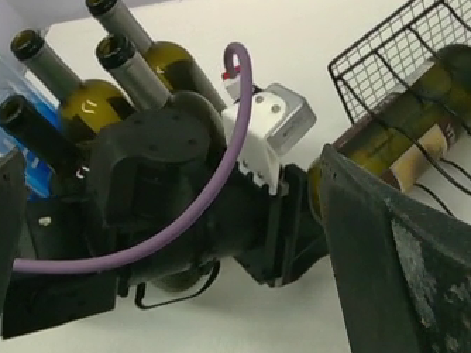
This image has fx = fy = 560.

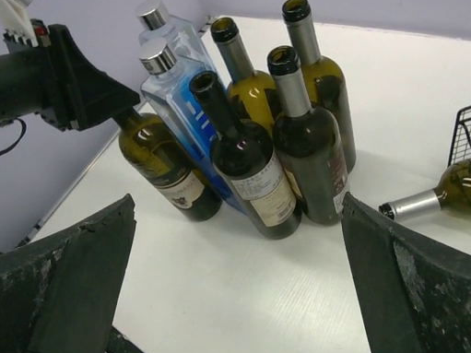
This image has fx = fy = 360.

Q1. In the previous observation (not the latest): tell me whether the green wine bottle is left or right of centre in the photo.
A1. right

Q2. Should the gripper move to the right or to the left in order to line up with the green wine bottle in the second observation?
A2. right

